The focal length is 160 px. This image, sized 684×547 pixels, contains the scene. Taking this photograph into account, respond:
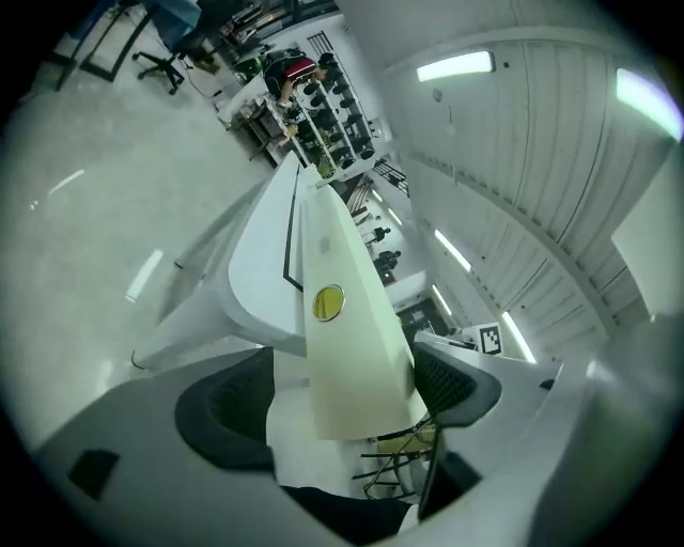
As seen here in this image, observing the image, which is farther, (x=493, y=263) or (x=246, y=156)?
(x=493, y=263)

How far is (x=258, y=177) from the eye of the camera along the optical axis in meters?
1.918

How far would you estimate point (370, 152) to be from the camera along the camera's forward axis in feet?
8.443

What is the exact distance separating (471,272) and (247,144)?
4.960 m

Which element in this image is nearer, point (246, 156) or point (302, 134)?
point (246, 156)

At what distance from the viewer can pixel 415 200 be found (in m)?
4.113

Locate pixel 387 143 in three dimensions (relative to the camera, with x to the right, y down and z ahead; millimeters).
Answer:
(975, -2818, 2983)

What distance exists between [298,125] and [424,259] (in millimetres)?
4840

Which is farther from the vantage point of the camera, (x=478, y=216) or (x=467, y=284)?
(x=467, y=284)

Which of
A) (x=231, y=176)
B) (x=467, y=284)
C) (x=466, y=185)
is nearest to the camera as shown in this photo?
(x=231, y=176)

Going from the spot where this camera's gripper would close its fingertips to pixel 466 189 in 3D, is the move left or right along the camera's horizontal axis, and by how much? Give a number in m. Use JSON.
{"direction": "right", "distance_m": 1.903}

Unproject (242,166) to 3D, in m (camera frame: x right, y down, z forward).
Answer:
(-1.250, -1.288, 1.595)

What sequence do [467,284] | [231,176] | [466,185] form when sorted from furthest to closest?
[467,284] → [466,185] → [231,176]

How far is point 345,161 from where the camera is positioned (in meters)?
2.648

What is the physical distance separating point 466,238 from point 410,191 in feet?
6.391

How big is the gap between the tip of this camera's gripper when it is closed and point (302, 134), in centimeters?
333.6

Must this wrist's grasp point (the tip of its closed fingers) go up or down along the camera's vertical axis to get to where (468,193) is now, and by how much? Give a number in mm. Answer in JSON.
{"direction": "up", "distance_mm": 1357}

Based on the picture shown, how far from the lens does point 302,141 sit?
7.872 feet

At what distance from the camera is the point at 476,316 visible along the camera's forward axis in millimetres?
3612

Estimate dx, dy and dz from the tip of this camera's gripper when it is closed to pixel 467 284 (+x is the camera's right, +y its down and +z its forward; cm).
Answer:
(318.5, 32.1, 344.7)

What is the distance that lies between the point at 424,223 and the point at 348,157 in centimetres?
316.0

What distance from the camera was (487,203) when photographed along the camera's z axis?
171.0cm

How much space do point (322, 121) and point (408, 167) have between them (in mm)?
2338

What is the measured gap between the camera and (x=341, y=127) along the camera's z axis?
2190mm

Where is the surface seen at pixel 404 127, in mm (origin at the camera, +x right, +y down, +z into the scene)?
(1316, -3085, 2686)

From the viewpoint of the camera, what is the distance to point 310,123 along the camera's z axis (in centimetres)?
203.8

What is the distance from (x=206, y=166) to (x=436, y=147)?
136.79 inches
